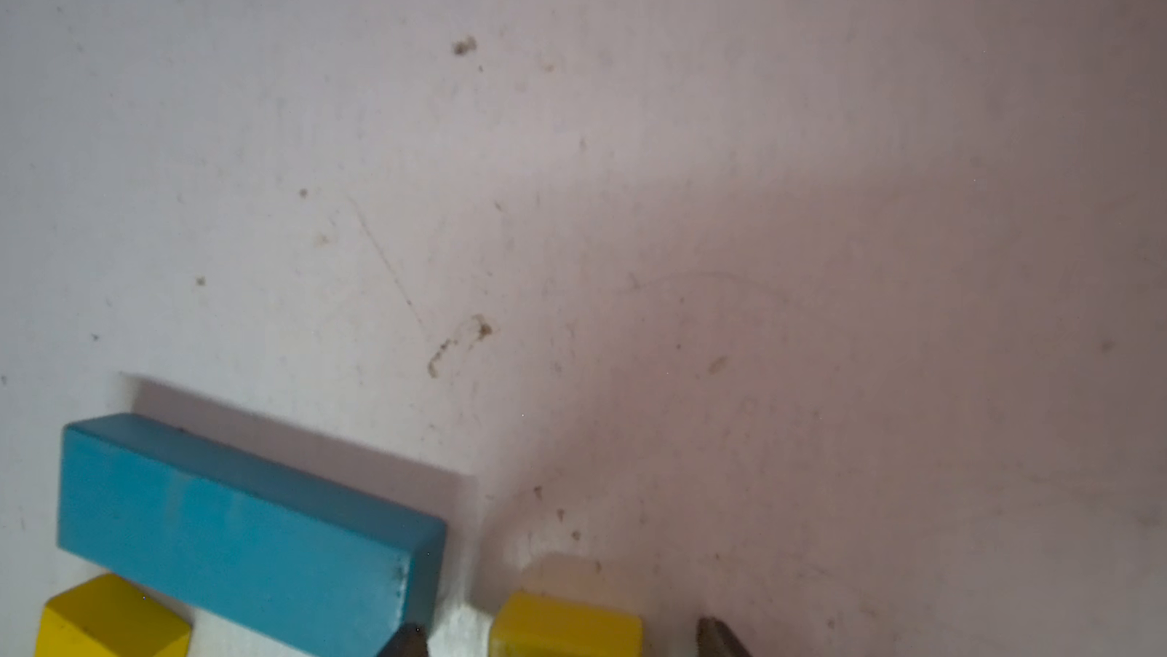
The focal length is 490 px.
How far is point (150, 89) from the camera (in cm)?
11.4
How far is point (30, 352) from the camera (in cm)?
12.9
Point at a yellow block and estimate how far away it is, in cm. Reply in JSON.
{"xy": [113, 642], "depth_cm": 11.8}
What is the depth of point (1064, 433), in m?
0.085
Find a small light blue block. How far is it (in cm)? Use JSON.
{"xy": [278, 548], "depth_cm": 10.1}
